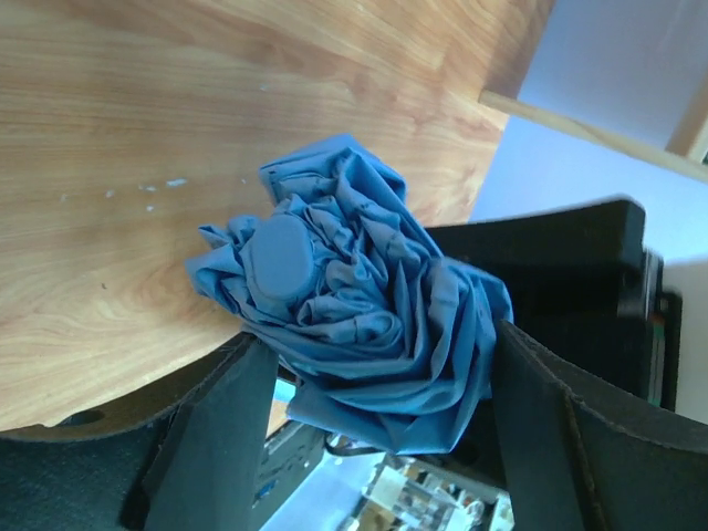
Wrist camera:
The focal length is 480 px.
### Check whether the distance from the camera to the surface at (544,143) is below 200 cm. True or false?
true

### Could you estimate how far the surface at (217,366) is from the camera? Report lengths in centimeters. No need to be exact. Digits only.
10

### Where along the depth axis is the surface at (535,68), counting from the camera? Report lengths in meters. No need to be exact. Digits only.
0.66

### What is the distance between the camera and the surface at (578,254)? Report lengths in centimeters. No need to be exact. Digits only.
14

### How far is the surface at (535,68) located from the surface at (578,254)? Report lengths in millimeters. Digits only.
614

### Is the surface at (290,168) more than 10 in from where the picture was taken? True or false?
false

